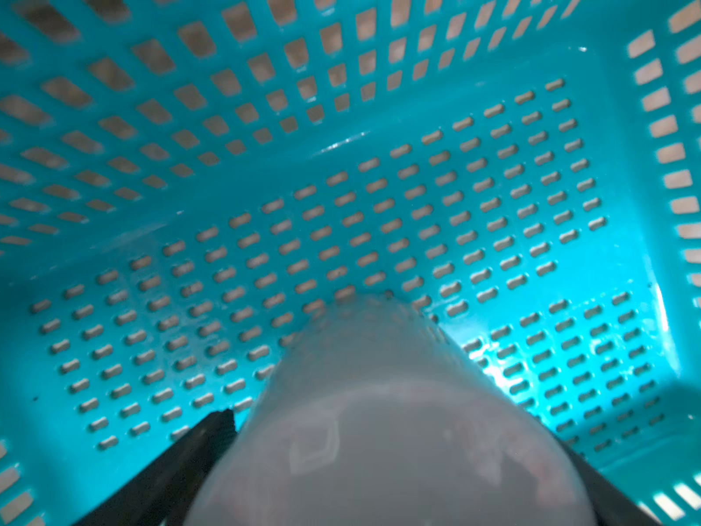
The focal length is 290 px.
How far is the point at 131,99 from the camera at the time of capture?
0.081 m

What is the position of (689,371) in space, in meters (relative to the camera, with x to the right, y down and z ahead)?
(0.164, 0.049, 0.134)

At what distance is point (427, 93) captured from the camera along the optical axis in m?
0.126

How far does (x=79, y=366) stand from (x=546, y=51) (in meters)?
0.243

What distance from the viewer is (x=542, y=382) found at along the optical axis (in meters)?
0.138

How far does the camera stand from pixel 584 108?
0.128 metres

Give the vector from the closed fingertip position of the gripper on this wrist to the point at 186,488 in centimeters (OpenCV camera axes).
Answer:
(-4.8, 0.6, -1.5)

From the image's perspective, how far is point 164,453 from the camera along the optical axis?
0.256 feet

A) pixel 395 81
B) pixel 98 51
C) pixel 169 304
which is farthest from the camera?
pixel 169 304

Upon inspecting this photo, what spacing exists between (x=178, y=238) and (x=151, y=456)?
0.094 meters

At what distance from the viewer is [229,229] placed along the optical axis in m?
0.132

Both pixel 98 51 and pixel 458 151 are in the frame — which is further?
pixel 458 151

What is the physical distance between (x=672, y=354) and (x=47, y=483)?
291mm

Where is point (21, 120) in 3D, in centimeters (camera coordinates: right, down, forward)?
(-8.0, -3.3, 7.6)

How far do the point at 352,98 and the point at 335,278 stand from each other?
0.070 metres

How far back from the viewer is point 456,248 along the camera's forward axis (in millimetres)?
134

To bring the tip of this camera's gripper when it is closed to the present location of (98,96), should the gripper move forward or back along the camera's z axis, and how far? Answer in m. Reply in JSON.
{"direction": "back", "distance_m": 0.019}

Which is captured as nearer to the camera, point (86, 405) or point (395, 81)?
point (395, 81)

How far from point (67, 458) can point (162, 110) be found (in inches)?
5.87

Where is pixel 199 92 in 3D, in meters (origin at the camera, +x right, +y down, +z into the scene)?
(-0.046, -0.049, 0.093)

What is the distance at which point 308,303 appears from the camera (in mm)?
135

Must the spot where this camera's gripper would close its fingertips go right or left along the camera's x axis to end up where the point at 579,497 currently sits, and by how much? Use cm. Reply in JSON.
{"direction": "right", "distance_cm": 4.0}

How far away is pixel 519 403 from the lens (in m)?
0.140

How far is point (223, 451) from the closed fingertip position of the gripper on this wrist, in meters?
0.047

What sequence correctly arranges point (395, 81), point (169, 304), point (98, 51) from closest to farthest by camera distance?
1. point (98, 51)
2. point (395, 81)
3. point (169, 304)

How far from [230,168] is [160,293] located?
61 mm
